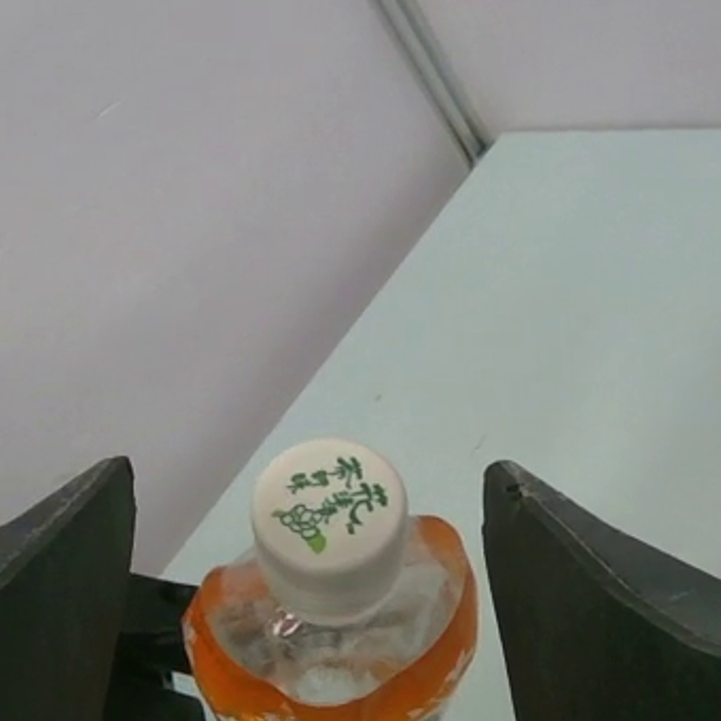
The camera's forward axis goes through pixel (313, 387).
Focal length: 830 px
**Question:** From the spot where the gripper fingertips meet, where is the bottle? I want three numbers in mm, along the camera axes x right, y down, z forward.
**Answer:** (6, 34, 19)

